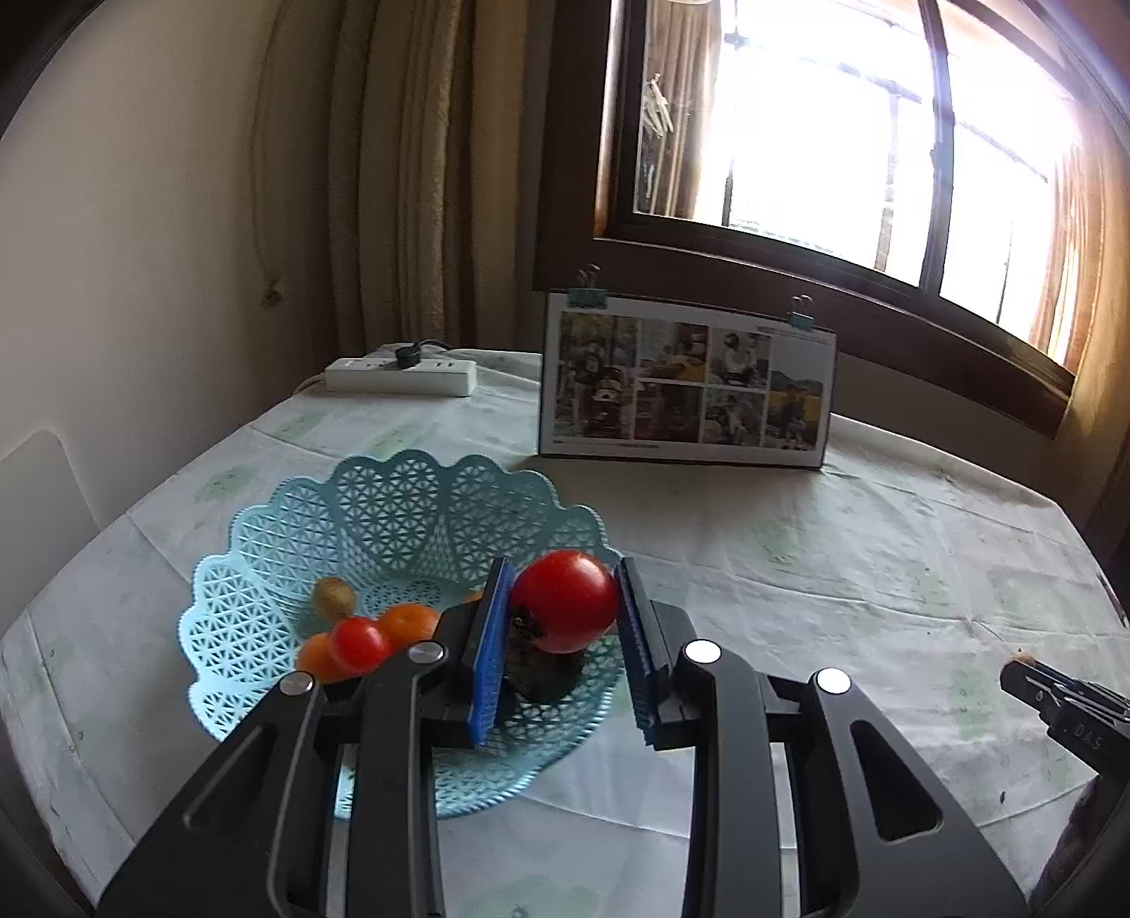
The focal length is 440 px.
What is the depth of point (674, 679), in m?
0.07
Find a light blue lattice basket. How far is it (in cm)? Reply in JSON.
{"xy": [409, 527], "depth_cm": 25.9}
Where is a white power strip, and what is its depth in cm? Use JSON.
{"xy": [351, 374], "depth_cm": 46.4}
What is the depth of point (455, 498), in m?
0.26
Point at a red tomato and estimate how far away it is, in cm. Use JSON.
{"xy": [566, 591], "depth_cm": 10.6}
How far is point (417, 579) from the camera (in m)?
0.24
